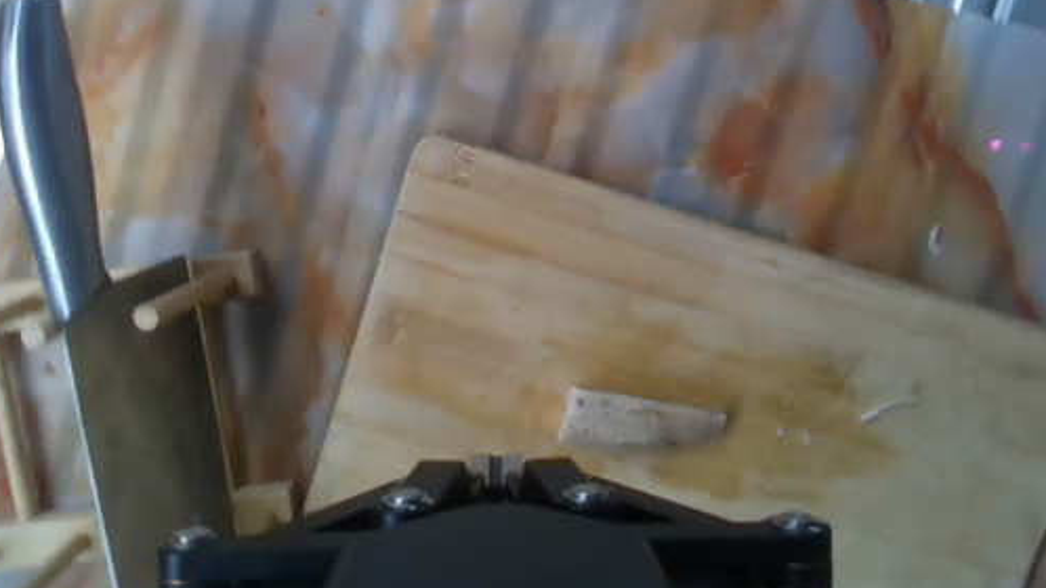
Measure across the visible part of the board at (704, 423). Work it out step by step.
True size ~ 33.1 cm
Edge pixels: (361, 318), (1044, 528)
Size in the image = sqrt((1044 - 361)**2 + (528 - 318)**2) = 715 px
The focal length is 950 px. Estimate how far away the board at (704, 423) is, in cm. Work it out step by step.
Distance = focal length * true size / size in the image = 950 * 33.1 / 715 = 44.0 cm
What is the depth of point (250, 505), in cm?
44.5
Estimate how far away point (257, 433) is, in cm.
45.6
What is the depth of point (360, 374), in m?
0.435
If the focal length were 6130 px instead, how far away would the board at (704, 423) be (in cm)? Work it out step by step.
Distance = focal length * true size / size in the image = 6130 * 33.1 / 715 = 283.8 cm
